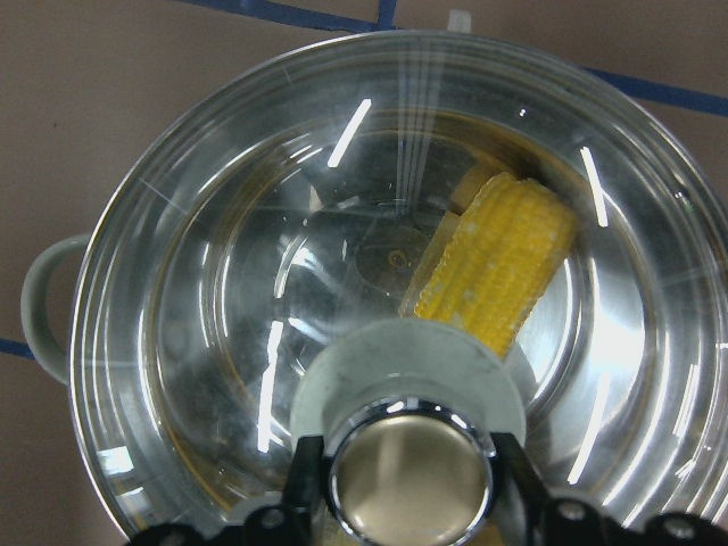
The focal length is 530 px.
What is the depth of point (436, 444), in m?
0.138
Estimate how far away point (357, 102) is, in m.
0.199
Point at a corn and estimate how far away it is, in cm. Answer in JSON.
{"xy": [499, 273], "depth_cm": 22.9}
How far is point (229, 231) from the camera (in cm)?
25.2
